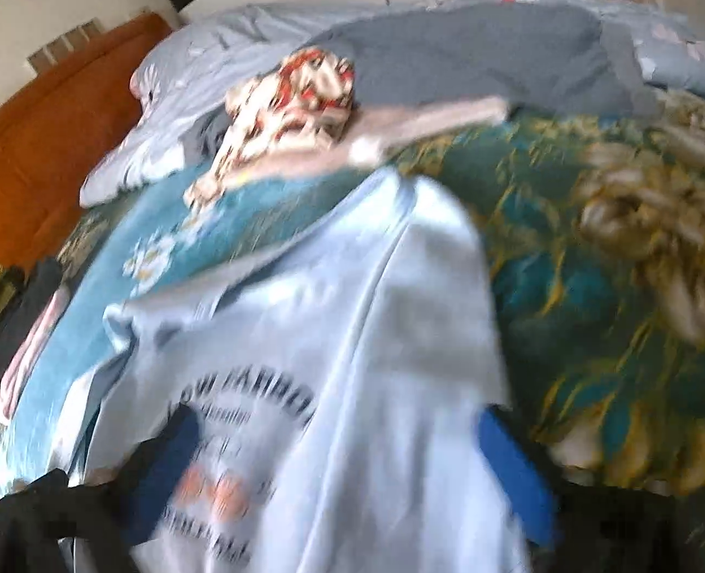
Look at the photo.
Operator: distance camera the spot at pixel (x=286, y=557)
Measure in cm.
Robot: 11.5 cm
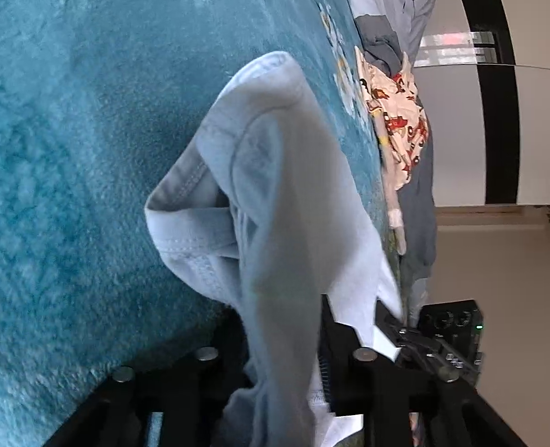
Operator: distance camera the spot at pixel (x=155, y=125)
Measure in cm.
Robot: 8.2 cm
